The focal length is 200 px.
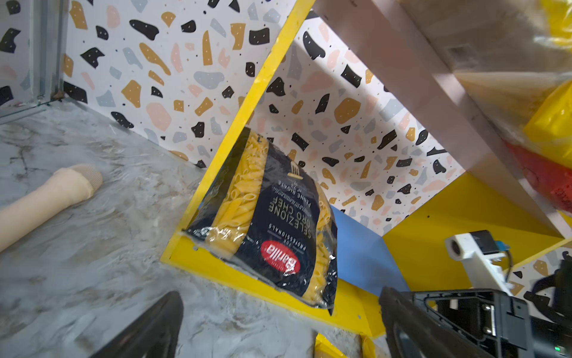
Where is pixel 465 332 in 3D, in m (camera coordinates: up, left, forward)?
(-0.143, -0.197, 0.215)

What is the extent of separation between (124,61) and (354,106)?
519 millimetres

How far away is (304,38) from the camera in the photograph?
42.0 centimetres

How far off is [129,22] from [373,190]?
70.9 centimetres

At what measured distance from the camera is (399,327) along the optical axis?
79 millimetres

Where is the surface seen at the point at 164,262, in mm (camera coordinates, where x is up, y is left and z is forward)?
(-111, 191, 324)

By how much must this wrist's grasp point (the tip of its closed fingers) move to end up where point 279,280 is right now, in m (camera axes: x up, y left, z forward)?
(-0.055, 0.003, 0.153)

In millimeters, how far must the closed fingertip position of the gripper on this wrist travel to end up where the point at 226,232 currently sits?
133

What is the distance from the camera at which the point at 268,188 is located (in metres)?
0.278

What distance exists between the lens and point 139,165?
424 mm

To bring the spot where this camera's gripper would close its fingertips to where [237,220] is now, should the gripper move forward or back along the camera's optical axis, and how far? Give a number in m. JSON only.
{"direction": "forward", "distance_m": 0.130}

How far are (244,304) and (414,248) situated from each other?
0.417m

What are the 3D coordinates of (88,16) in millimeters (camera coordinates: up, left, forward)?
(303, 363, 379)

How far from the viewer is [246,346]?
0.315 metres

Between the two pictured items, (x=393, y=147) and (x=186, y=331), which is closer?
(x=186, y=331)

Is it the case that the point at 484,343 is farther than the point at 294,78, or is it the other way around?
the point at 294,78

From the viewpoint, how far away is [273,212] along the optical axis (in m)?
0.261

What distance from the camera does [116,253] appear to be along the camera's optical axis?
0.294 metres

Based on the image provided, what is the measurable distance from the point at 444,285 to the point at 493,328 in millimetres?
239

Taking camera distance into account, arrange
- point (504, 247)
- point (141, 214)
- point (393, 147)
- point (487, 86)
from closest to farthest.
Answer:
point (487, 86)
point (504, 247)
point (141, 214)
point (393, 147)

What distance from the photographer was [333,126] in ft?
1.728

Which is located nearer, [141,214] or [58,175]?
[58,175]

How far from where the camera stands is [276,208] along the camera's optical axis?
26.7 centimetres

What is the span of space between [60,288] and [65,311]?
2.7 centimetres

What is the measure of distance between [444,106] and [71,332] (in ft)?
1.554

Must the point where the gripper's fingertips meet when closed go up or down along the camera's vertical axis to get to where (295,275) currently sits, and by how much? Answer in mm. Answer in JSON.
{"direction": "down", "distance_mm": 52}

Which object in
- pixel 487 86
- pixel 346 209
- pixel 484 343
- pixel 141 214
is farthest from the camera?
pixel 346 209
